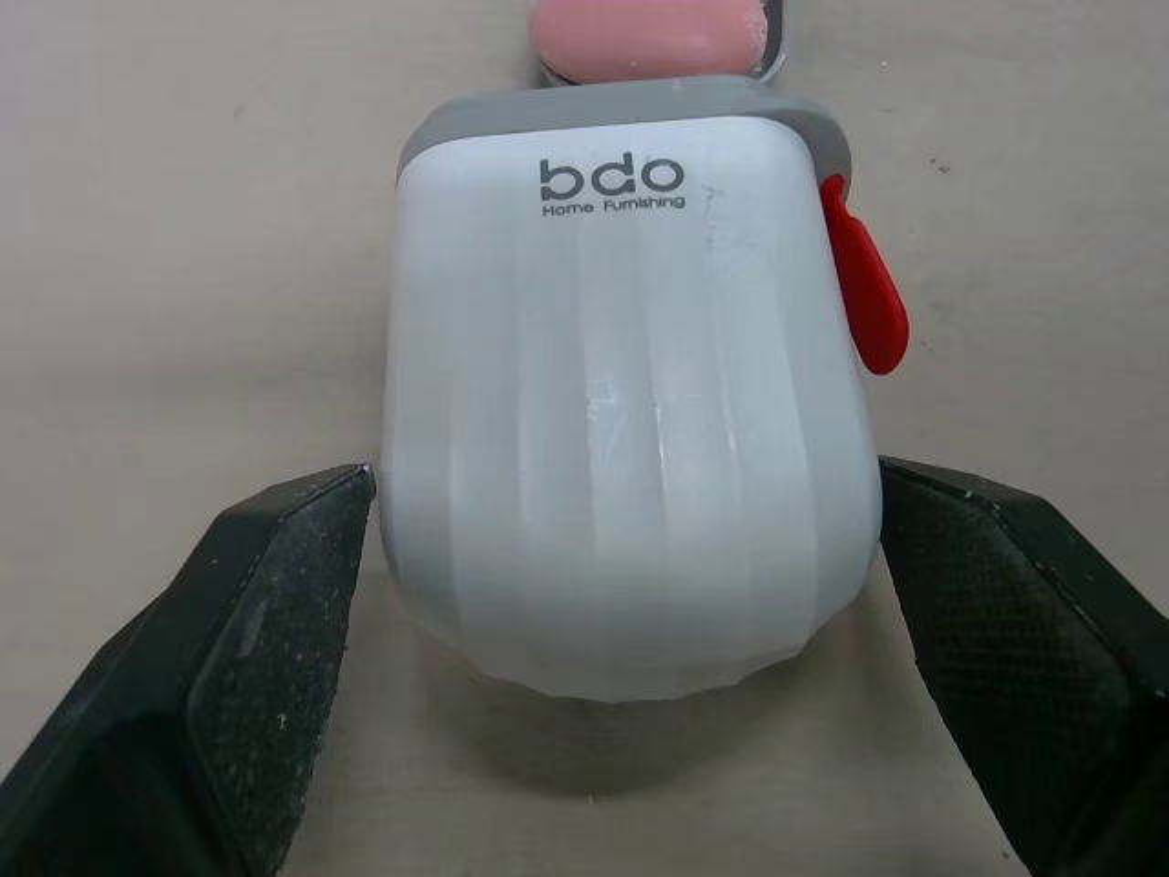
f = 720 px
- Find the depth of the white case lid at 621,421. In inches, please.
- 3.1 inches
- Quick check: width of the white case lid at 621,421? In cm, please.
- 5.7 centimeters
